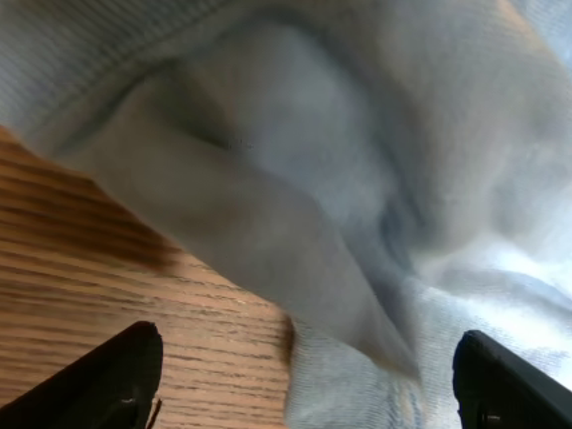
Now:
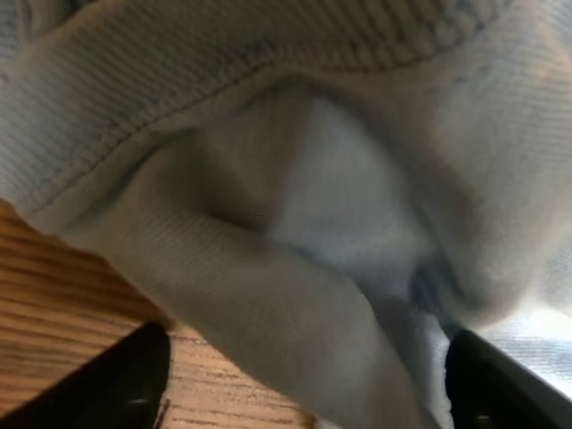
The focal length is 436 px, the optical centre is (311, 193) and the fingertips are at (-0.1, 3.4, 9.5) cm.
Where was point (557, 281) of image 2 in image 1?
[506, 208]
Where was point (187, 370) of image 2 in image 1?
[172, 308]
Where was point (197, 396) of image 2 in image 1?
[182, 332]
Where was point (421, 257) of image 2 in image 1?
[387, 190]
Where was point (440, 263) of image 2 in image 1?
[403, 194]
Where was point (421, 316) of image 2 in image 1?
[390, 249]
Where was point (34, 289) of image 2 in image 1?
[28, 228]
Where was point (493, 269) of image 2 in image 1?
[445, 187]
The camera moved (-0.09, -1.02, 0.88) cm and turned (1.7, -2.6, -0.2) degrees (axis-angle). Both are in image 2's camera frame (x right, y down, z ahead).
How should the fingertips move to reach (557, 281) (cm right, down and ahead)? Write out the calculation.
Same point in image 1: (506, 208)
Lens distortion: small
With the camera's turn undone = (506, 208) rotated by (-1.7, 2.6, 0.2) degrees = (530, 222)
Disparity in y = 222 − 281 = -59 px
Pixels from centre = 222 − 193 = 29 px
Depth = (focal length × move down − pixels from centre × move ahead) ÷ disparity = (436 × (-1.02) − 29 × 0.88) ÷ (-59) = (-444.72 − 25.52) ÷ (-59) = -470.24 ÷ (-59) = 8.0 cm
Right of the camera = (x − centre x) × depth ÷ focal length = (557 − 311) × 8.0 ÷ 436 = 4.5 cm
Down from the camera = (y − centre y) × depth ÷ focal length = (281 − 193) × 8.0 ÷ 436 = 1.6 cm
Offset = (right, down, depth) − fingertips = (4.5, 1.6, 8.0) − (-0.1, 3.4, 9.5) = (4.6, -1.8, -1.5) cm
Between the fingers? no
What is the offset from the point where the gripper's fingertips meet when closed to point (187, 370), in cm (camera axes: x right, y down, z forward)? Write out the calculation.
Same point in image 1: (172, 308)
Lens distortion: small
With the camera's turn undone = (172, 308) rotated by (-1.7, 2.6, 0.2) degrees = (192, 320)
Disparity in y = 320 − 370 = -50 px
Pixels from centre = 320 − 193 = 127 px
Depth = (focal length × move down − pixels from centre × move ahead) ÷ disparity = (436 × (-1.02) − 127 × 0.88) ÷ (-50) = (-444.72 − 111.76) ÷ (-50) = -556.48 ÷ (-50) = 11.1 cm
Right of the camera = (x − centre x) × depth ÷ focal length = (187 − 311) × 11.1 ÷ 436 = -3.2 cm
Down from the camera = (y − centre y) × depth ÷ focal length = (370 − 193) × 11.1 ÷ 436 = 4.5 cm
Offset = (right, down, depth) − fingertips = (-3.2, 4.5, 11.1) − (-0.1, 3.4, 9.5) = (-3.1, 1.1, 1.6) cm
Between the fingers? maybe
